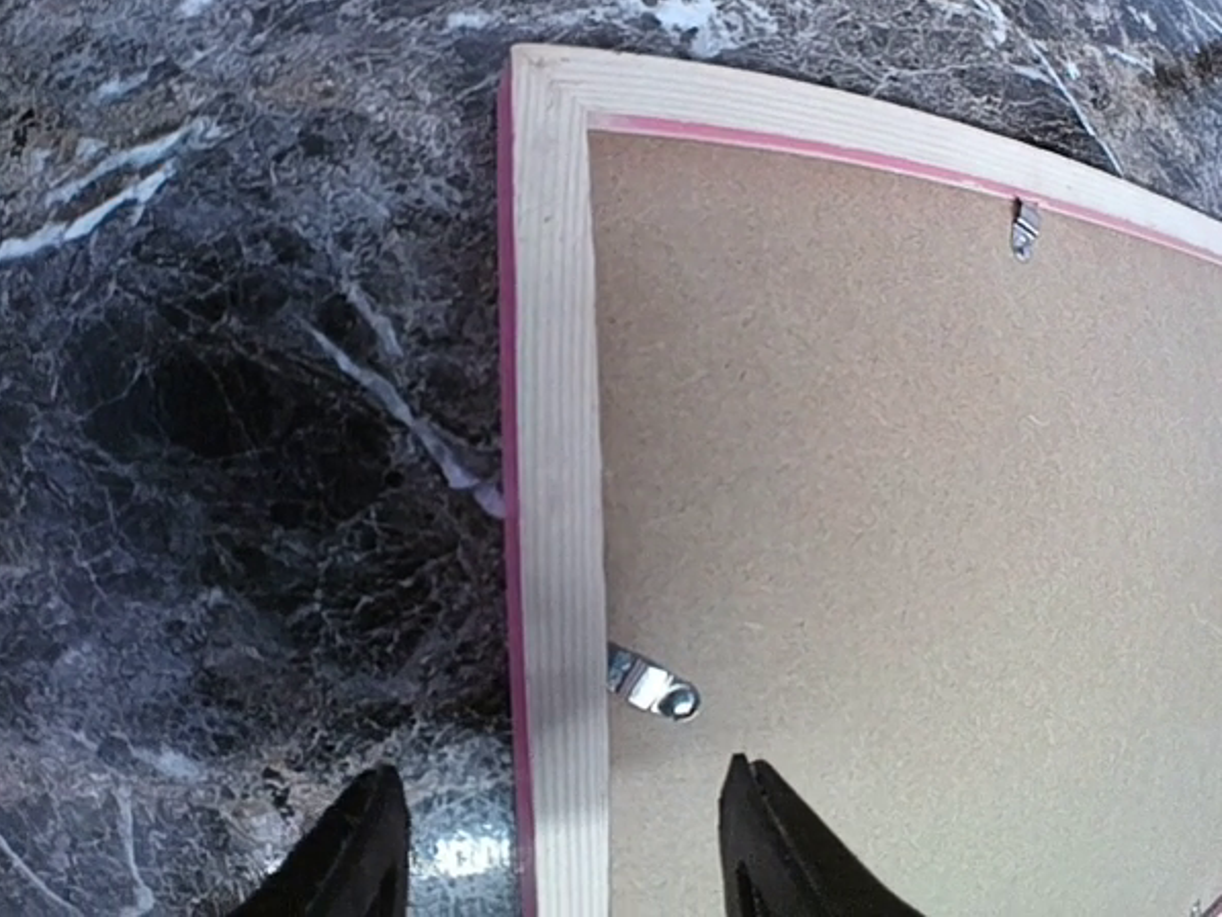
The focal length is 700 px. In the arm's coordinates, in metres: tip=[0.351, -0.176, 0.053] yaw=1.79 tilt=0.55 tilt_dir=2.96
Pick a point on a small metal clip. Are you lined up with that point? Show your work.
Small metal clip: at (637, 680)
Spot straight below the gripper: (534, 747)
Error right in the image ~ 0.020 m
Error up in the image ~ 0.010 m
Image right, in the arm's axes = (cos(yaw), sin(yaw)) = (cos(1.79), sin(1.79)) = (-0.217, 0.976)
Image up, in the arm's axes = (-sin(yaw), cos(yaw)) = (-0.976, -0.217)
Move = error right * image right + error up * image up = 0.020 * (-0.217, 0.976) + 0.010 * (-0.976, -0.217) = (-0.014, 0.017) m
New position = tip + move = (0.351, -0.176) + (-0.014, 0.017) = (0.337, -0.159) m
Distance to move = sqrt((-0.014)**2 + 0.017**2) = 0.022 m
Lined up (within 0.02 m)? 0.022 >= 0.02, so no
